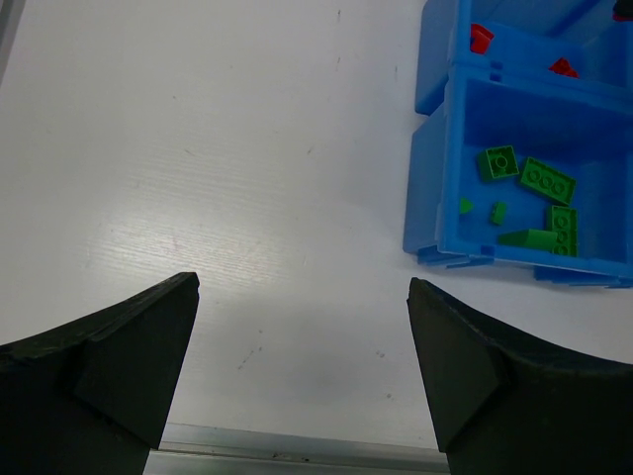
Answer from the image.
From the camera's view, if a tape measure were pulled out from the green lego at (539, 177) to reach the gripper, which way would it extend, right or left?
Left

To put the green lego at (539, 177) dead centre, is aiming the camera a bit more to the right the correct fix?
Yes

